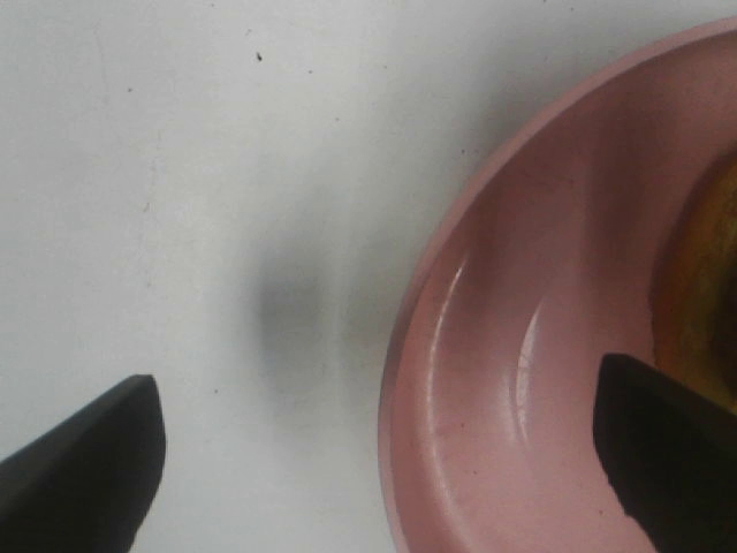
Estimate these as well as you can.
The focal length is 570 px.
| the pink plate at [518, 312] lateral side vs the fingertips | right |
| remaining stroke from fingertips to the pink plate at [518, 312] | 0.055m |
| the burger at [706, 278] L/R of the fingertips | right |
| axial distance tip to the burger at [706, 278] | 0.057m |
